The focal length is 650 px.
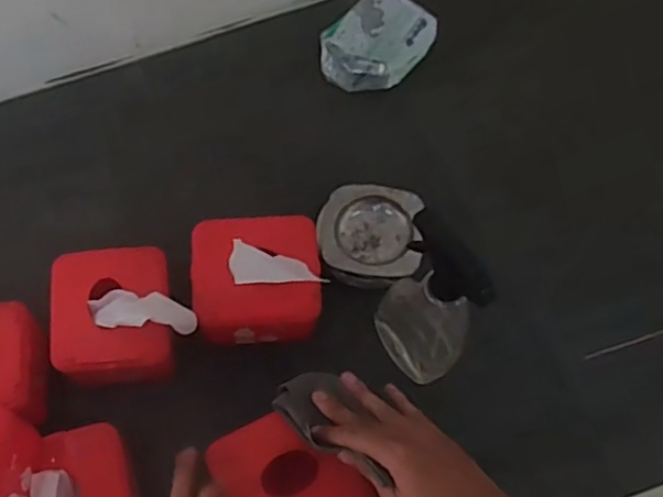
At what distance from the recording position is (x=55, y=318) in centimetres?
60.7

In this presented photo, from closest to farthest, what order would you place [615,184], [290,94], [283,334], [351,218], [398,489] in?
[398,489] → [283,334] → [351,218] → [290,94] → [615,184]

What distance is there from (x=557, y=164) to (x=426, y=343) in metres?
0.388

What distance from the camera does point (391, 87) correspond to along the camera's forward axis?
2.746 feet

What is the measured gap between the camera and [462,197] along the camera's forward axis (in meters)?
0.827

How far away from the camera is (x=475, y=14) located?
954mm

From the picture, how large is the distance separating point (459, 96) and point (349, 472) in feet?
1.640

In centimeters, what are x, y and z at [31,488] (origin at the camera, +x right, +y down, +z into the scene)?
(-25.6, 20.4, 50.1)

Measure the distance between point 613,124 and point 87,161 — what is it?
68.3cm

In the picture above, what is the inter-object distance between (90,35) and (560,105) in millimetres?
618

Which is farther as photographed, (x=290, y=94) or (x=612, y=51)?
(x=612, y=51)

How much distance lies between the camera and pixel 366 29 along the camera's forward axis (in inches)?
32.68

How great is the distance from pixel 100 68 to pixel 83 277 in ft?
1.094

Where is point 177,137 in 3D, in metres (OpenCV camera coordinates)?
(-0.192, -0.134, 0.808)

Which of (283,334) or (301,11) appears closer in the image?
(283,334)

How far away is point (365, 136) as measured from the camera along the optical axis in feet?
2.755

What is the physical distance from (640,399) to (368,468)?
0.347 m

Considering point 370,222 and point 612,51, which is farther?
point 612,51

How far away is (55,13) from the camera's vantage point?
2.541 feet

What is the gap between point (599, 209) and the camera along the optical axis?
0.934m

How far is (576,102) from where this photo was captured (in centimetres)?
95.5

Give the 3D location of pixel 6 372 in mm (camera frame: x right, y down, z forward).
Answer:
(-305, 114, 561)

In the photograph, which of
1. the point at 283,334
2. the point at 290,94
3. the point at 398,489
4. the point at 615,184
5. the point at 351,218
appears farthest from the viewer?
the point at 615,184
